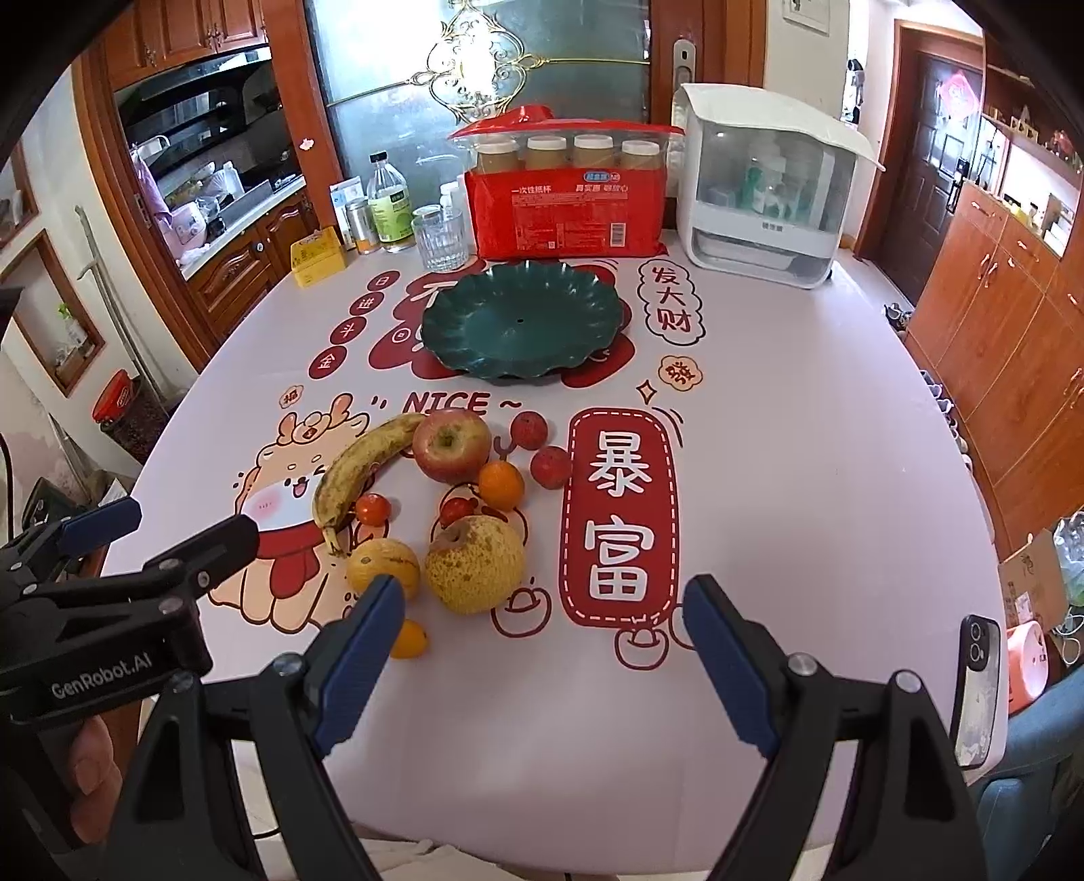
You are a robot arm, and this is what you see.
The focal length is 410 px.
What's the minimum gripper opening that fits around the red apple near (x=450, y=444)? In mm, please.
64 millimeters
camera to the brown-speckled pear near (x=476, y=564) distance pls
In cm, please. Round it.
25 centimeters
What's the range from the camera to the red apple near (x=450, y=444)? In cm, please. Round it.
32 centimeters
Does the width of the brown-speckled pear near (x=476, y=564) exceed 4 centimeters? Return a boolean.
true
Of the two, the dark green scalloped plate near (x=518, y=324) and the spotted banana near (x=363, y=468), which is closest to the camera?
the spotted banana
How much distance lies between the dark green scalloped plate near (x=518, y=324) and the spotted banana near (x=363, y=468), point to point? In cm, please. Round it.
24 centimeters
